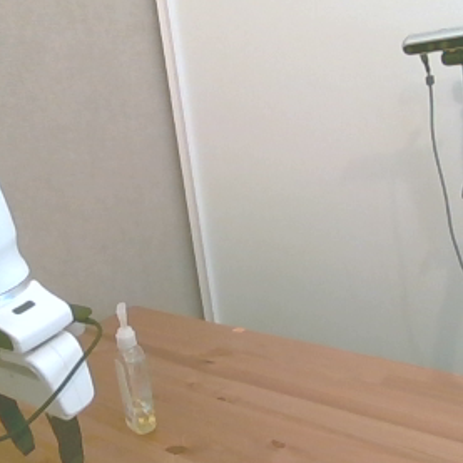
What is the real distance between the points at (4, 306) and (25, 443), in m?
0.21
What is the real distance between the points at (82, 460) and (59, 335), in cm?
16.2
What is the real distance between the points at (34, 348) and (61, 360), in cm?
2.6
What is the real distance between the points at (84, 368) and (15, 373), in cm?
7.7
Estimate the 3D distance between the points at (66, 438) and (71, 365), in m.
0.10
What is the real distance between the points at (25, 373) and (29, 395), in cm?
2.8
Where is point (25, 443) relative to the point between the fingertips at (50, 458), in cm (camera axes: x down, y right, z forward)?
-1.0, -3.4, 2.1
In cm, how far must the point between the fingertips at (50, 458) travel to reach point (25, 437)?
4.3
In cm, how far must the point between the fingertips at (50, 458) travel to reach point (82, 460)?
5.0
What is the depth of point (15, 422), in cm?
73.8
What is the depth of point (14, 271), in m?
0.63
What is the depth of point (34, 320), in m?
0.61
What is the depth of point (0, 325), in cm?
60.3
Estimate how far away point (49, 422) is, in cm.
66.8
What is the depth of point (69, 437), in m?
0.68
